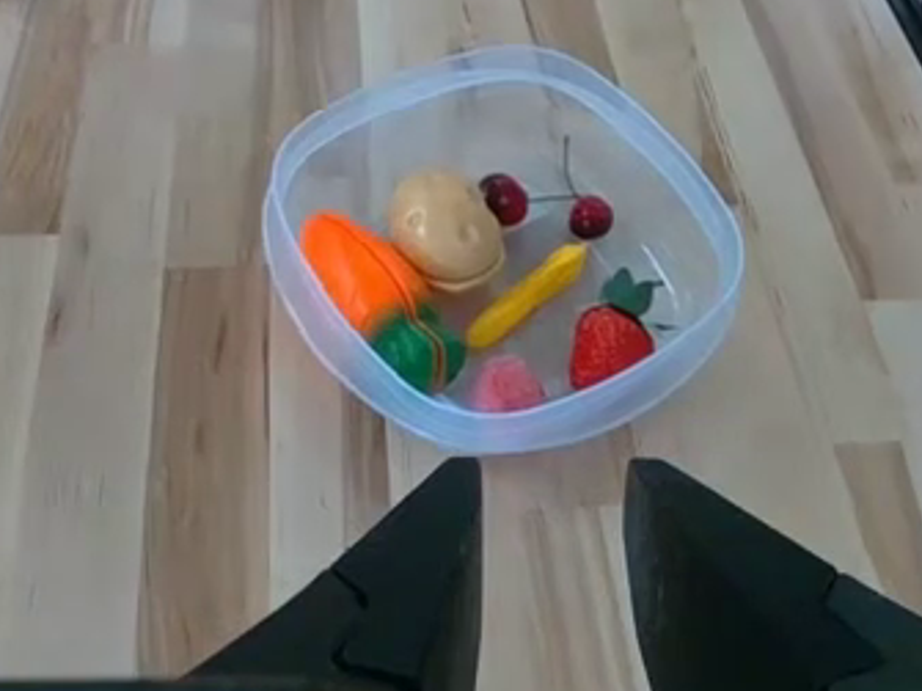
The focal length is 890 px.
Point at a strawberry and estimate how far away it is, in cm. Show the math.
Position in the image: (612, 339)
Opposite edges: (575, 328), (650, 334)
Size in the image = sqrt((650 - 575)^2 + (334 - 328)^2) = 75 px
True size: about 3.0 cm
Depth = focal length * true size / size in the image = 890 * 3.0 / 75 = 35.6 cm
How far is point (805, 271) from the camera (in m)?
0.42
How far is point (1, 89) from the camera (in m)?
0.42
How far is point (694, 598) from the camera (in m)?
0.08
